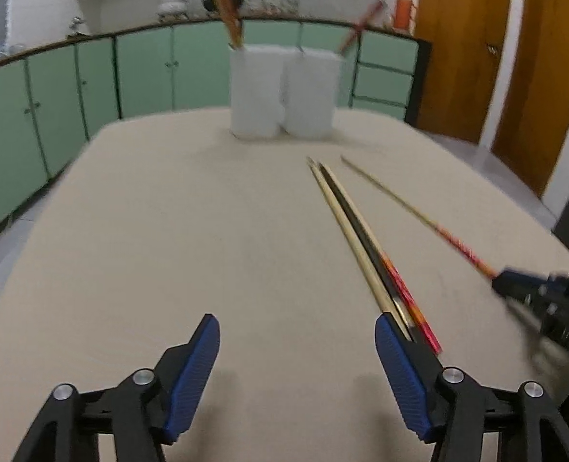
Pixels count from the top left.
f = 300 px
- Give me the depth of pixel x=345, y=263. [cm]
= 20.7
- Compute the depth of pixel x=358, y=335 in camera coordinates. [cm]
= 16.0
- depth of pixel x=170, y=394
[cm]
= 6.9
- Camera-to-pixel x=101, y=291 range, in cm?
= 16.9
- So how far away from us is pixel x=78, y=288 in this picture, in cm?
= 16.8
